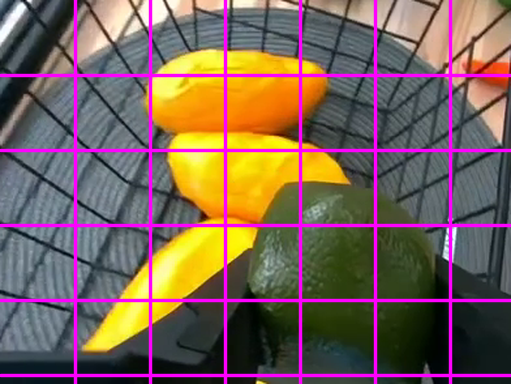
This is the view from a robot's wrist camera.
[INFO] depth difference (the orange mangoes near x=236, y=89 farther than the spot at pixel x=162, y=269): 4.9 centimeters
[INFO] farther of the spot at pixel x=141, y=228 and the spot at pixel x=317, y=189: the spot at pixel x=141, y=228
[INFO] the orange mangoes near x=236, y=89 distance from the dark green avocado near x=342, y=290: 19.9 centimeters
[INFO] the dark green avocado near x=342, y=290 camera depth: 7.8 centimeters
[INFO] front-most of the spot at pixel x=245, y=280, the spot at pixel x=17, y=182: the spot at pixel x=245, y=280
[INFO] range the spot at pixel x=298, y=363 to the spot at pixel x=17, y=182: 26.1 centimeters
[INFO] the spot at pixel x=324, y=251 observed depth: 8.0 centimeters
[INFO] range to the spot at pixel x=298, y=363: 8.4 centimeters
